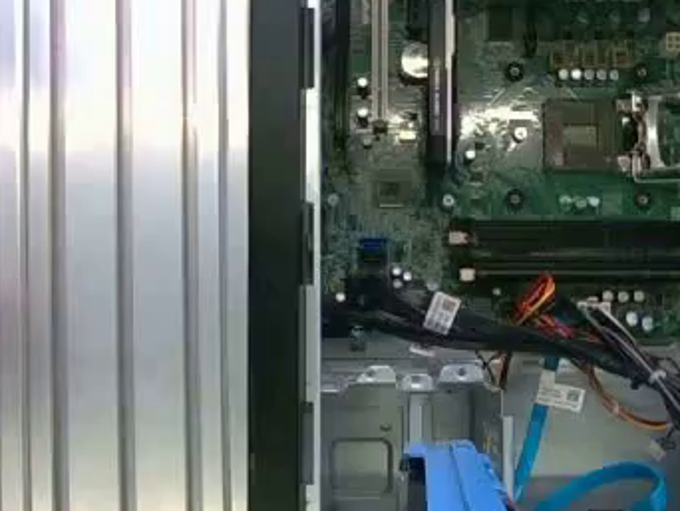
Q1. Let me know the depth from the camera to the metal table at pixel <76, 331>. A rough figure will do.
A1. 48 cm

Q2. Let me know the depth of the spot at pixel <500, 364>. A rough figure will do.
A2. 40 cm

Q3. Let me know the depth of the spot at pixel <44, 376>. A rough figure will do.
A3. 48 cm

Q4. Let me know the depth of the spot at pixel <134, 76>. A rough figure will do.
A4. 49 cm

